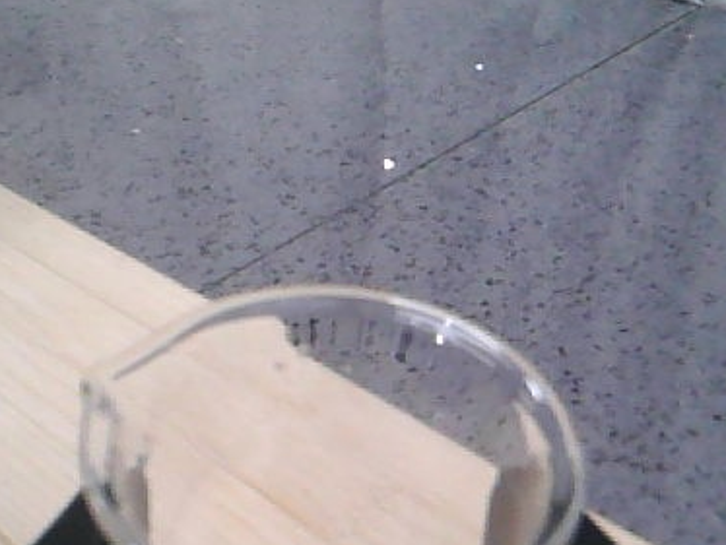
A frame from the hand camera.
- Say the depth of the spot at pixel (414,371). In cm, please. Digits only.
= 11.0
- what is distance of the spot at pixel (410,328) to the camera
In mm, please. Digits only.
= 107
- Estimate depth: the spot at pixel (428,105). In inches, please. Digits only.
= 14.3
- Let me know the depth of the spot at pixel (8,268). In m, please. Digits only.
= 0.229
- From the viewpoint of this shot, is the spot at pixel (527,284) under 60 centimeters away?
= yes
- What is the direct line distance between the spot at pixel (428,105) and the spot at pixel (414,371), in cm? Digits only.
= 26.6
